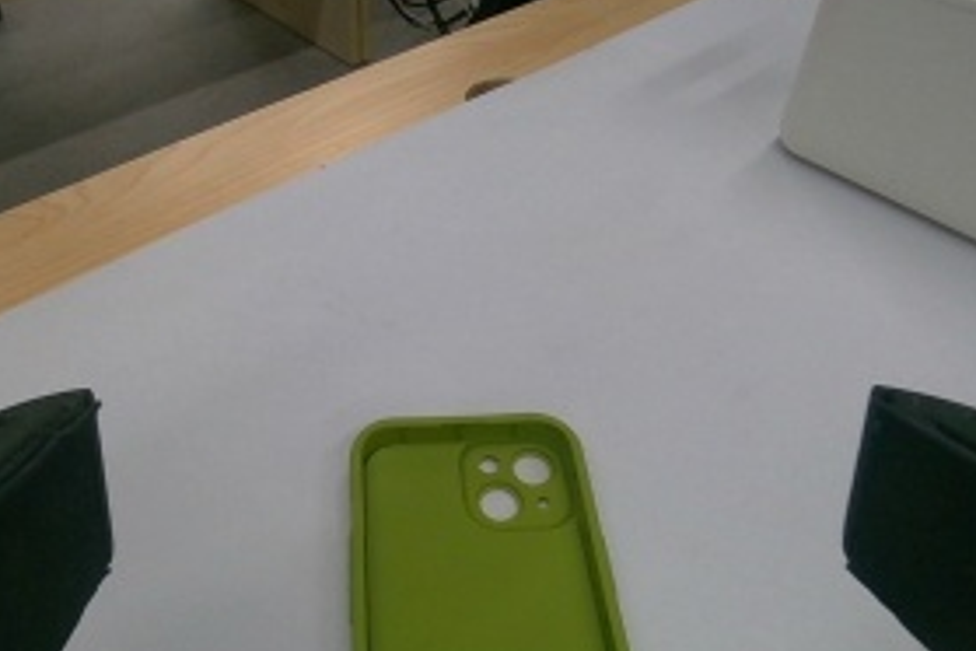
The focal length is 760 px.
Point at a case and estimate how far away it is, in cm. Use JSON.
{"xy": [501, 631], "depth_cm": 21.8}
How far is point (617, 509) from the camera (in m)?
0.248
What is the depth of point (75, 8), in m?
1.895
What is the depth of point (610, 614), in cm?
21.5
